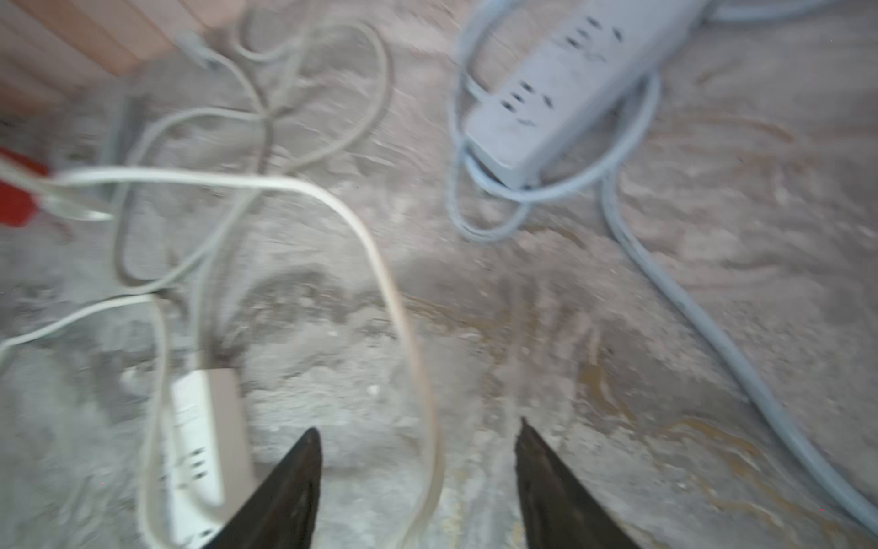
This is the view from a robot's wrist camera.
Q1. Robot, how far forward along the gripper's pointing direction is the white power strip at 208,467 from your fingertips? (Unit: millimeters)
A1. About 54 millimeters.

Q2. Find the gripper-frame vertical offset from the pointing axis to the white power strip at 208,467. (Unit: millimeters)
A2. It's 97 millimeters down in the gripper's frame.

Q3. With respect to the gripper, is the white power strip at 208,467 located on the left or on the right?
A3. The answer is left.

